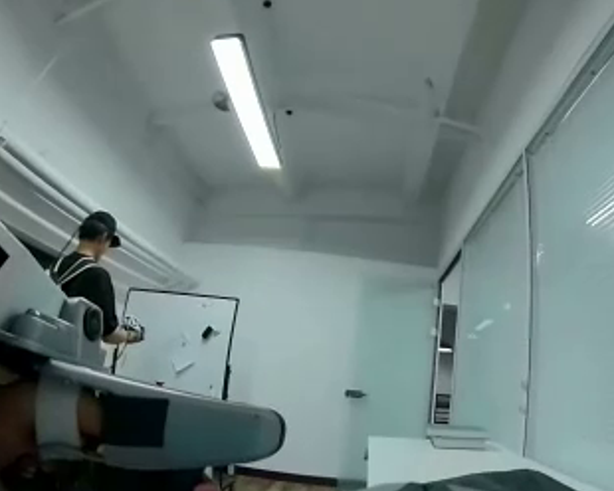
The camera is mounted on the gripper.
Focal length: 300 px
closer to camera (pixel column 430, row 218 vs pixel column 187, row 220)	Pixel column 430, row 218
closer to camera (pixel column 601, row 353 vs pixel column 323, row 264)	Pixel column 601, row 353
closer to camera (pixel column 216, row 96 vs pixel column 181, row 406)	Pixel column 181, row 406
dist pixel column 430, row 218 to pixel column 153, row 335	11 ft
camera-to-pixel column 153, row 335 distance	9 ft
